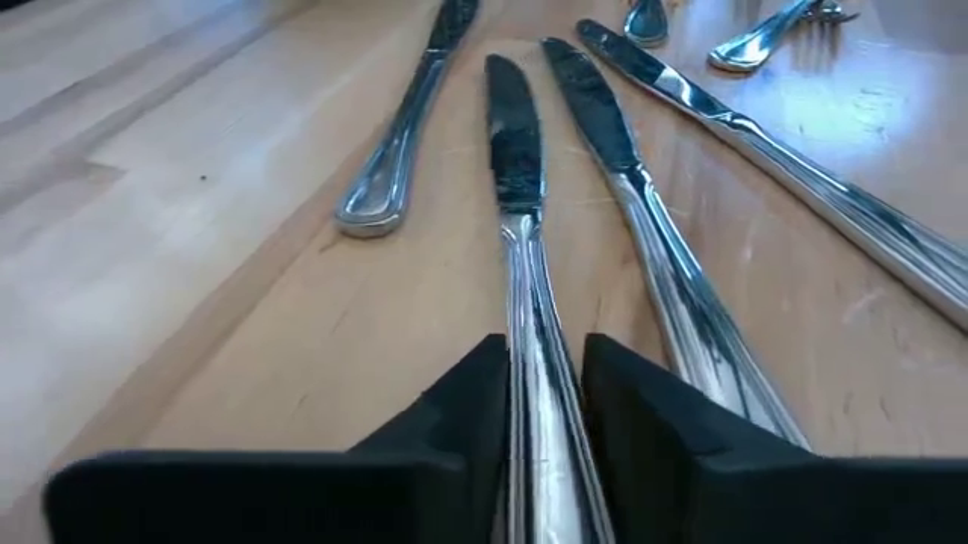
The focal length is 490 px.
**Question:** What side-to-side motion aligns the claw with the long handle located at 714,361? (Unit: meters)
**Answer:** 0.036 meters to the right

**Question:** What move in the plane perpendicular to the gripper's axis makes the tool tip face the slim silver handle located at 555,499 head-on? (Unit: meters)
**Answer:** 0.001 meters to the right, 0.008 meters down

